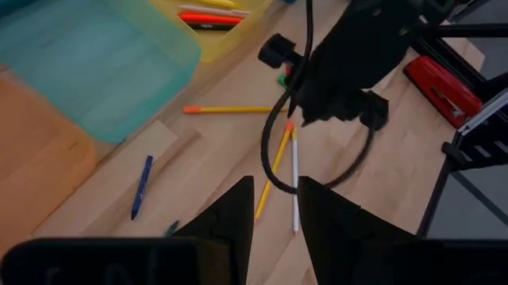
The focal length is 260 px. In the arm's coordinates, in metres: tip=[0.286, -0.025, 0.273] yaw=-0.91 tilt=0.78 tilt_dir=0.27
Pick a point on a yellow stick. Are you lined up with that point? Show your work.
Yellow stick: pixel (290, 125)
Spot straight below the gripper: (194, 225)
Offset right in the picture ≈ 0.147 m
Offset up in the picture ≈ 0.167 m
Picture right, in the arm's axes = (cos(yaw), sin(yaw)) = (cos(-0.91), sin(-0.91)) = (0.614, -0.790)
Picture up, in the arm's axes = (-sin(yaw), cos(yaw)) = (0.790, 0.614)
Move = offset right × picture right + offset up × picture up = 0.147 × (0.614, -0.790) + 0.167 × (0.790, 0.614) = (0.222, -0.014) m
Target = tip + move = (0.286, -0.025) + (0.222, -0.014) = (0.508, -0.039) m
Distance to move = √(0.222² + (-0.014)²) = 0.222 m
Lined up (within 0.02 m)? 0.222 ≥ 0.02, so no
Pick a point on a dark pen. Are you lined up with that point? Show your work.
Dark pen: pixel (138, 199)
Spot straight below the gripper: (194, 225)
Offset right in the picture ≈ -0.075 m
Offset up in the picture ≈ 0.032 m
Picture right, in the arm's axes = (cos(yaw), sin(yaw)) = (cos(-0.91), sin(-0.91)) = (0.614, -0.790)
Picture up, in the arm's axes = (-sin(yaw), cos(yaw)) = (0.790, 0.614)
Move = offset right × picture right + offset up × picture up = -0.075 × (0.614, -0.790) + 0.032 × (0.790, 0.614) = (-0.021, 0.079) m
Target = tip + move = (0.286, -0.025) + (-0.021, 0.079) = (0.265, 0.054) m
Distance to move = √((-0.021)² + 0.079²) = 0.082 m
Lined up (within 0.02 m)? 0.082 ≥ 0.02, so no
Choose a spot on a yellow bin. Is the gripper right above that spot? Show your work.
Yellow bin: pixel (217, 42)
Spot straight below the gripper: (194, 225)
Offset right in the picture ≈ 0.012 m
Offset up in the picture ≈ 0.289 m
Picture right, in the arm's axes = (cos(yaw), sin(yaw)) = (cos(-0.91), sin(-0.91)) = (0.614, -0.790)
Picture up, in the arm's axes = (-sin(yaw), cos(yaw)) = (0.790, 0.614)
Move = offset right × picture right + offset up × picture up = 0.012 × (0.614, -0.790) + 0.289 × (0.790, 0.614) = (0.236, 0.168) m
Target = tip + move = (0.286, -0.025) + (0.236, 0.168) = (0.522, 0.143) m
Distance to move = √(0.236² + 0.168²) = 0.290 m
Lined up (within 0.02 m)? 0.290 ≥ 0.02, so no
